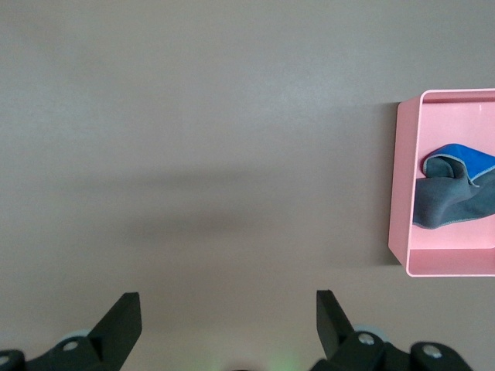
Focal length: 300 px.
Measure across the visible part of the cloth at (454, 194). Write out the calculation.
True span: about 15.9 cm
Endpoints: (454, 144), (454, 222)
Span in the image = 222 - 144 = 78 px
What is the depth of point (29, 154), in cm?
61.8
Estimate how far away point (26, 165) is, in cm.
62.3
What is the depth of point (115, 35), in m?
0.566
